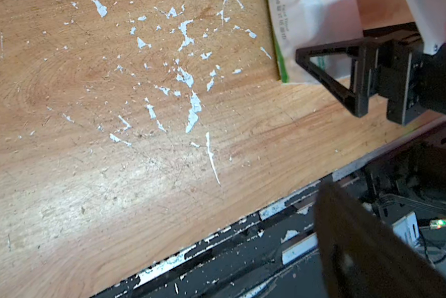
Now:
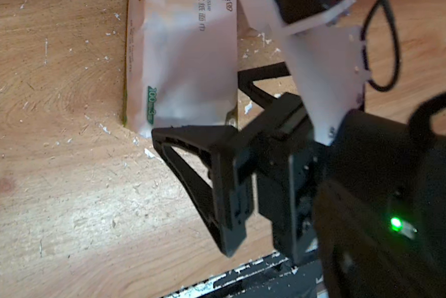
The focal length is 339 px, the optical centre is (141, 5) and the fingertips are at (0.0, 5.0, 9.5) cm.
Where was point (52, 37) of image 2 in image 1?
[7, 31]
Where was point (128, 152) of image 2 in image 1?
[93, 138]
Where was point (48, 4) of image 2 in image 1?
out of view
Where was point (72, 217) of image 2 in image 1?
[40, 208]
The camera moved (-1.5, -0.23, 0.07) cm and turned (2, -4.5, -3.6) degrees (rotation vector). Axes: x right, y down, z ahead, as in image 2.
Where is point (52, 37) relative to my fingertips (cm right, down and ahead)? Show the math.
Match in image 1: (7, 31)
Lens distortion: small
Without the rotation = (7, 31) rotated by (-2, 4.5, 3.6) degrees = (35, 35)
Parallax in x = 35 − 52 = -17 px
Pixels from centre = 35 − 141 = -106 px
Depth = (focal length × move right − pixels from centre × move ahead) ÷ parallax = (339 × (-1.5) − (-106) × 0.07) ÷ (-17) = (-508.5 − (-7.42)) ÷ (-17) = -501.08 ÷ (-17) = 29.5 cm
Right of the camera ≈ -7.7 cm
Down from the camera ≈ 2.6 cm
From the fingertips = (right, down, depth) − fingertips = (-7.7, 2.6, 29.5) − (0.0, 5.0, 9.5) = (-7.7, -2.4, 20.0) cm
Would the fingertips close on that exact spot? no
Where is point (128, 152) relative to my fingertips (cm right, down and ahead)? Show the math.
Match in image 1: (93, 138)
Lens distortion: small
Without the rotation = (93, 138) rotated by (-2, 4.5, 3.6) degrees = (111, 148)
Parallax in x = 111 − 128 = -17 px
Pixels from centre = 111 − 141 = -30 px
Depth = (focal length × move right − pixels from centre × move ahead) ÷ parallax = (339 × (-1.5) − (-30) × 0.07) ÷ (-17) = (-508.5 − (-2.1)) ÷ (-17) = -506.4 ÷ (-17) = 29.8 cm
Right of the camera ≈ -1.1 cm
Down from the camera ≈ 12.1 cm
From the fingertips = (right, down, depth) − fingertips = (-1.1, 12.1, 29.8) − (0.0, 5.0, 9.5) = (-1.1, 7.1, 20.3) cm
Would the fingertips close on that exact spot? no
